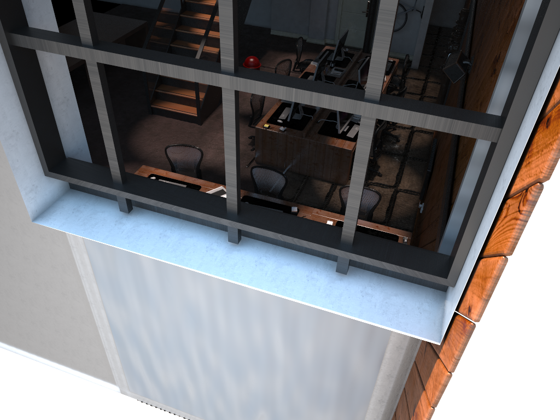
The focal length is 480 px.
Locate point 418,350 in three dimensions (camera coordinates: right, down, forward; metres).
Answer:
(0.93, 0.95, 3.26)

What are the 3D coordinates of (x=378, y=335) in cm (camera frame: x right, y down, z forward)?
(67, 86, 330)

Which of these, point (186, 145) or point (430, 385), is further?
point (186, 145)

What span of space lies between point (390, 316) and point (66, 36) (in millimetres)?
2059

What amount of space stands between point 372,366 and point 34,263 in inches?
119

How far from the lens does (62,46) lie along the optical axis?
225 centimetres

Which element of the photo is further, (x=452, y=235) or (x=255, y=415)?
(x=255, y=415)

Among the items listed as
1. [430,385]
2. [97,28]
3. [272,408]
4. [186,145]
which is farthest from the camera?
[97,28]

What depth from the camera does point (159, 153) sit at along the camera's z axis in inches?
354

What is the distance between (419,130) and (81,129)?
26.9 ft

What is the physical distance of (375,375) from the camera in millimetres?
3592

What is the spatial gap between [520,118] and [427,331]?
43.9 inches

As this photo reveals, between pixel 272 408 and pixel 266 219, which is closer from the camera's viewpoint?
pixel 266 219

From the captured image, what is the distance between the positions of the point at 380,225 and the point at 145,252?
4.45m

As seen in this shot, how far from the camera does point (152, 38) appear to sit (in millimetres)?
9479

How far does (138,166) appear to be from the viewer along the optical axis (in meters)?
8.66

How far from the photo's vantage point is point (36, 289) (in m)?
4.57

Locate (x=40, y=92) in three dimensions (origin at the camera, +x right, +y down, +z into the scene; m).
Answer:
(-1.28, -0.63, 2.58)

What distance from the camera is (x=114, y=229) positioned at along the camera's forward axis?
280 centimetres

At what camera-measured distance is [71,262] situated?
4.07m

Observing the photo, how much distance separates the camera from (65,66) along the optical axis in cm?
278

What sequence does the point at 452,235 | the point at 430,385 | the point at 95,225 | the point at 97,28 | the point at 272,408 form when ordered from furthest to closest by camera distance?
the point at 97,28 > the point at 272,408 > the point at 95,225 > the point at 452,235 > the point at 430,385

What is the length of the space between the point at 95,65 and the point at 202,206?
0.86 meters
